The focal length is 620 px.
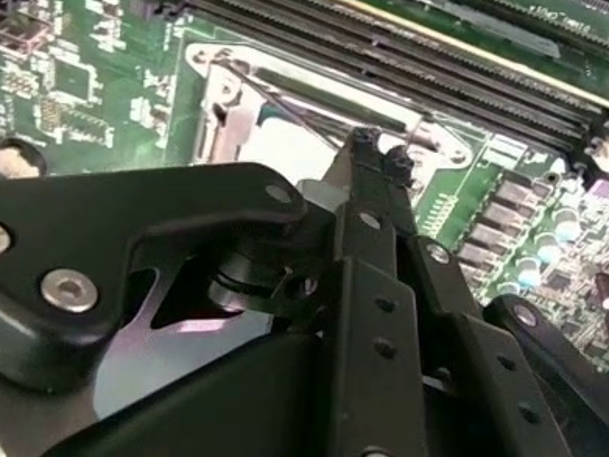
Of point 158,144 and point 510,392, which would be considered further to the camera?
point 158,144

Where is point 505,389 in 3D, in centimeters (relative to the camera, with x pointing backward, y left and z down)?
(-8.5, -2.8, 2.2)

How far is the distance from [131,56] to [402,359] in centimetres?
17.0

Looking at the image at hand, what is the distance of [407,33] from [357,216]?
0.283ft

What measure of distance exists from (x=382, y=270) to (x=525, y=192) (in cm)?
11.6

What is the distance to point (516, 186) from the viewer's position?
0.673 feet

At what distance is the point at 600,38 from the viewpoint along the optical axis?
17.4cm

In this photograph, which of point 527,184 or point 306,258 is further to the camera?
point 527,184

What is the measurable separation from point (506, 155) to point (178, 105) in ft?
0.382

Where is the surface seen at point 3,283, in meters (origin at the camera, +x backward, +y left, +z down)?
(-0.069, 0.034, 0.006)

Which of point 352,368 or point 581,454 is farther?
point 581,454

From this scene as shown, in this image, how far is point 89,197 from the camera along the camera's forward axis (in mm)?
89

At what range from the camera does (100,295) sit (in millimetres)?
75

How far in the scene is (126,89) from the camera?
225 millimetres

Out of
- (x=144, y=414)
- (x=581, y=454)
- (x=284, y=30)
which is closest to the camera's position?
(x=144, y=414)

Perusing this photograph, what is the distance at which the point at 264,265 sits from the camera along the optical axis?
10.9cm

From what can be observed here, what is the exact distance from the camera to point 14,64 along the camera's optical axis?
229 millimetres

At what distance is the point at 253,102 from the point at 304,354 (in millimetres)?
137

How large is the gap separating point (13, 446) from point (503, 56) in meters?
0.136

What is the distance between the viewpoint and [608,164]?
7.08 inches

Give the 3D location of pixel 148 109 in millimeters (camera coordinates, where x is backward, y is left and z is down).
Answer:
(-228, 57, -44)

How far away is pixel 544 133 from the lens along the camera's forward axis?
0.192 m

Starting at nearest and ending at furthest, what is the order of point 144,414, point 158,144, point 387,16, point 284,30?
point 144,414
point 387,16
point 284,30
point 158,144
